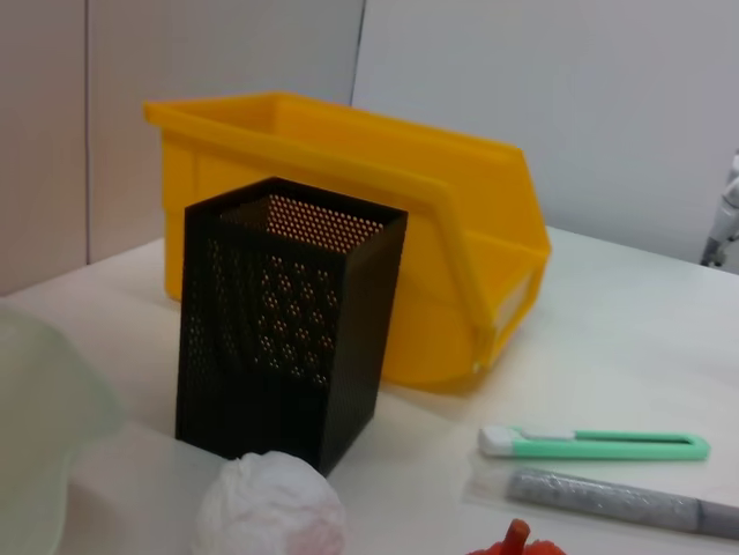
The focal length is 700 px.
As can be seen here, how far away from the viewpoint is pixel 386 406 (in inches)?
14.45

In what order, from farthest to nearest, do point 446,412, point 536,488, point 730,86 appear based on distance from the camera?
point 730,86
point 446,412
point 536,488

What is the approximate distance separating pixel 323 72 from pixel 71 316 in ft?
1.35

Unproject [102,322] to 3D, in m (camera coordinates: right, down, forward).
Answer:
(-0.149, 0.024, 0.406)

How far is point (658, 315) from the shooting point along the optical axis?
21.41 inches

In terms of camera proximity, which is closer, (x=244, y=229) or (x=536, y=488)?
(x=244, y=229)

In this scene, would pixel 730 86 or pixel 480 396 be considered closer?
pixel 480 396

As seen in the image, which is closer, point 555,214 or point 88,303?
point 88,303

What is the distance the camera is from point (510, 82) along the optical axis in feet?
2.42

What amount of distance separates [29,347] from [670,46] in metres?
0.63

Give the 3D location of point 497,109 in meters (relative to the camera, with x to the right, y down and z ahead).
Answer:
(0.144, -0.182, 0.752)

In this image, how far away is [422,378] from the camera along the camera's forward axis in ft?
1.24

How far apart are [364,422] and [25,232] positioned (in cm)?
23.4

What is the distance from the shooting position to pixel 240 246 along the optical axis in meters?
0.26

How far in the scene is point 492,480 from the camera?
1.061ft

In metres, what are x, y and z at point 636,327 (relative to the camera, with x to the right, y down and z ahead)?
(0.199, 0.034, 0.513)

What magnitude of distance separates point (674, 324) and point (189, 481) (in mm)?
390

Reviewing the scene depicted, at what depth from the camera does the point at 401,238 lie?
12.29 inches

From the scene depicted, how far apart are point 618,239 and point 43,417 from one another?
63.3 cm

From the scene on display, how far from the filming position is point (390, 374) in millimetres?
386

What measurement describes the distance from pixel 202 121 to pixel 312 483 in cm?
21.6

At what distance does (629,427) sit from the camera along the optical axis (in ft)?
1.26

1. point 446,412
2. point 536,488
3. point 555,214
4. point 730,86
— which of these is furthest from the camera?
point 555,214
